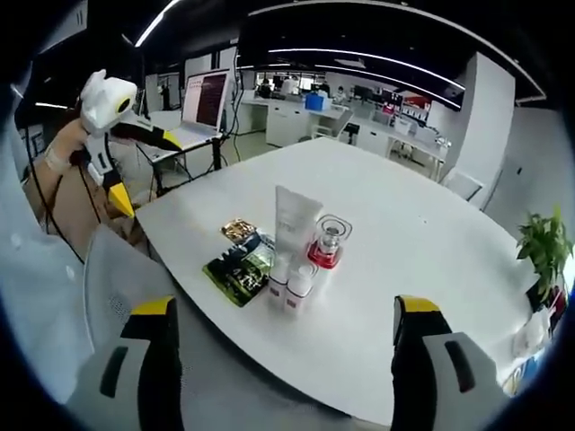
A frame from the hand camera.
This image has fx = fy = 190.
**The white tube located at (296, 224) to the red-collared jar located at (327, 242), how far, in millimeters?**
They're about 42 mm apart.

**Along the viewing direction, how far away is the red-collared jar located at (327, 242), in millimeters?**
206 mm or so.

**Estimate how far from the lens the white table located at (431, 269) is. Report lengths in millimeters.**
The white table located at (431, 269) sits about 351 mm away.

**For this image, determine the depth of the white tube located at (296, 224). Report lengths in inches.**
Maybe 8.7 in.

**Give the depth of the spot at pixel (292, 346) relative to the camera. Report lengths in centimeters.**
22.9 cm or so.

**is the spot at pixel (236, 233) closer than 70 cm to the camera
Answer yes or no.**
Yes

